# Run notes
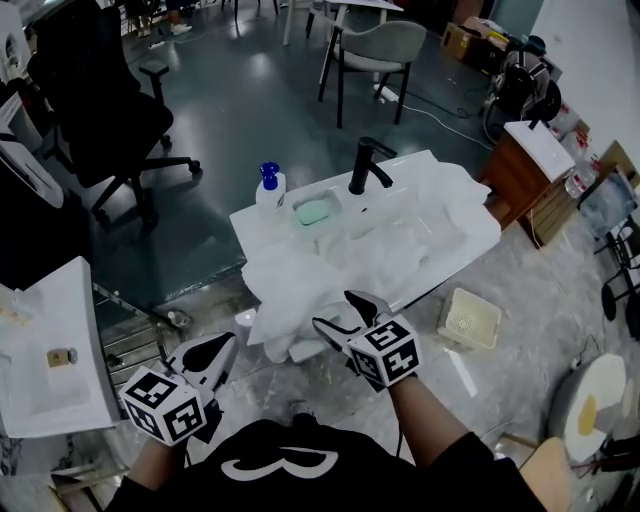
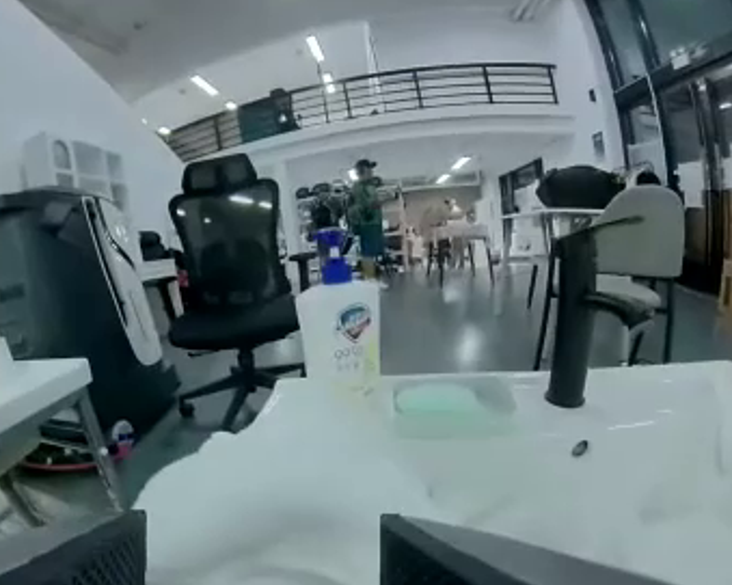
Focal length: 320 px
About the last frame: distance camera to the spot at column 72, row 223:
0.860 metres.
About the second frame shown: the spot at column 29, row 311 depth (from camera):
0.681 metres.
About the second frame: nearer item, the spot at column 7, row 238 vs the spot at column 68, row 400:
The spot at column 68, row 400.
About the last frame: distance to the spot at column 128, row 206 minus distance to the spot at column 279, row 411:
2.274 metres.
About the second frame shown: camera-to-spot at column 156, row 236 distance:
3.109 metres.
